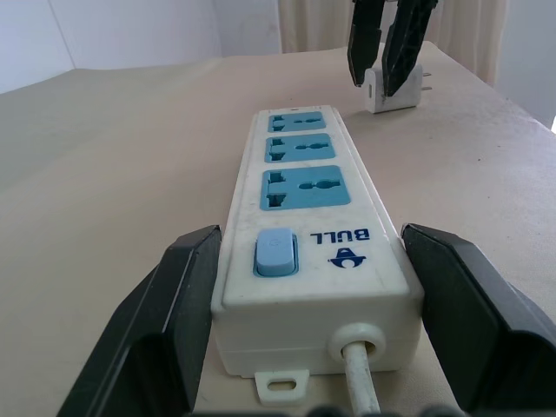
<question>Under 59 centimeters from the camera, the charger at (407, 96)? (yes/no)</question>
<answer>Yes</answer>
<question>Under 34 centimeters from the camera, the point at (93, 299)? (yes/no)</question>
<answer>Yes</answer>
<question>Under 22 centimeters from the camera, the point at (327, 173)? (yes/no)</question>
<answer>Yes</answer>
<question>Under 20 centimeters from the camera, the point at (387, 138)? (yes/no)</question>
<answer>No</answer>
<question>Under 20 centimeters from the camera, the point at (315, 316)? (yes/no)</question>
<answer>Yes</answer>
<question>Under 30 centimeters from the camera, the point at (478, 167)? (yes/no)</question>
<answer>Yes</answer>
